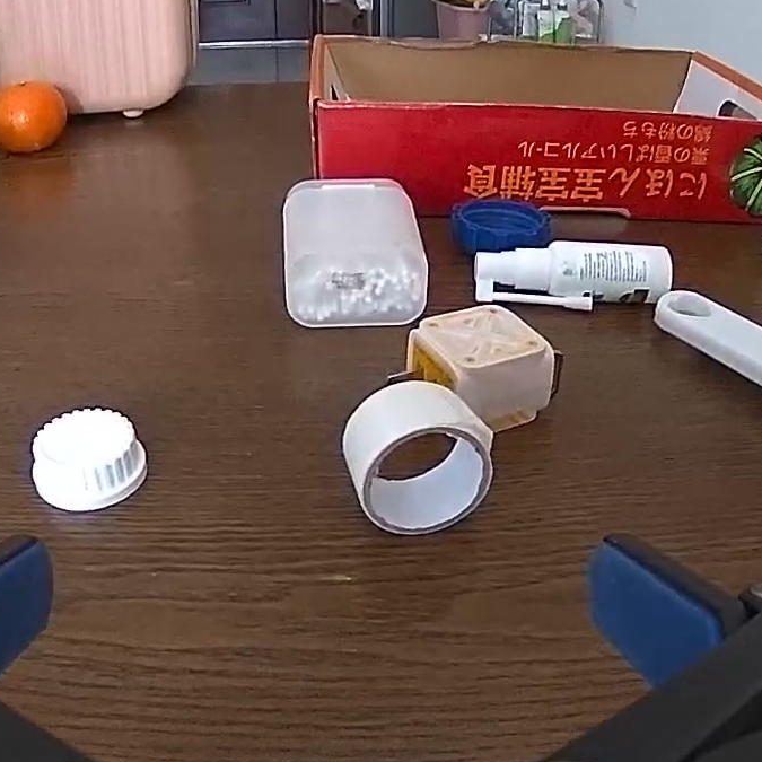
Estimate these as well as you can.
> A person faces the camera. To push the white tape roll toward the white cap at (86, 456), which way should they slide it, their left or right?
Right.
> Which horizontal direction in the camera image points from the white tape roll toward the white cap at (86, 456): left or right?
Left.
